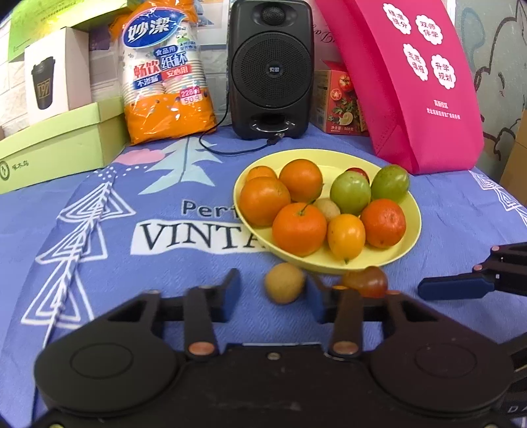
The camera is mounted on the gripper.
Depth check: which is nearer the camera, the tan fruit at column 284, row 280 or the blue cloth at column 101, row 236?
the tan fruit
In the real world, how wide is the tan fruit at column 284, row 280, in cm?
2.4 cm
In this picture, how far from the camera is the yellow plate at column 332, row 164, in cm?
29.9 cm
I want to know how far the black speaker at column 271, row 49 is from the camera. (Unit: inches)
11.4 in
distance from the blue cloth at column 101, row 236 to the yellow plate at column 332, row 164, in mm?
271 mm
